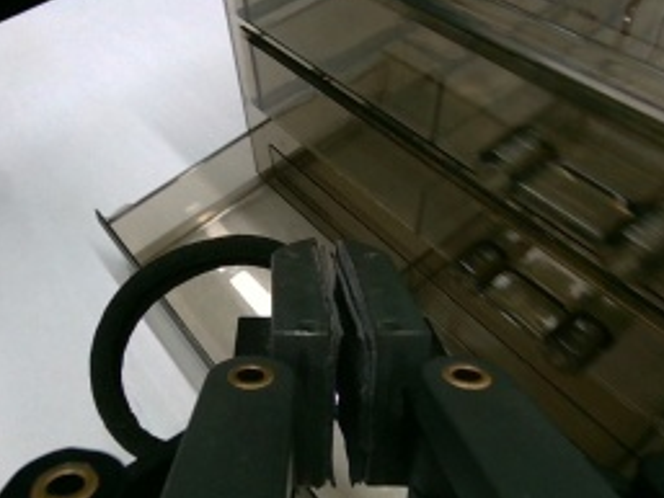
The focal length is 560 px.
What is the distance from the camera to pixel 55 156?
0.801 feet

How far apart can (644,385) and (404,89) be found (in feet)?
0.27

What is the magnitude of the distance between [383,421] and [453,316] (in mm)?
100

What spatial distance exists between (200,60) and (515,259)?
21.3 cm

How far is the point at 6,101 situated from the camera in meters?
0.27

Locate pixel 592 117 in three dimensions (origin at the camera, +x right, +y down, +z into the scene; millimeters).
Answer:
(42, -22, 96)

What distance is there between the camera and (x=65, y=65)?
0.29m

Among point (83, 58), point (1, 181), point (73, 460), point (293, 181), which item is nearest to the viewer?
point (73, 460)

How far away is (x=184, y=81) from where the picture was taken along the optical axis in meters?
0.27

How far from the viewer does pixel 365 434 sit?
0.08m

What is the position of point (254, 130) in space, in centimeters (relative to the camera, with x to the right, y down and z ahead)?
(-2.8, -4.2, 19.8)

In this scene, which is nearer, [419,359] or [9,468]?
[419,359]

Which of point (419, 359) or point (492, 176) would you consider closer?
point (419, 359)

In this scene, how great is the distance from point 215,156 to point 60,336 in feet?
0.27

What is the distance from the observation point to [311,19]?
0.472ft

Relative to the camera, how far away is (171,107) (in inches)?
10.31

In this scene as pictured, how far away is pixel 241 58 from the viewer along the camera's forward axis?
183 mm
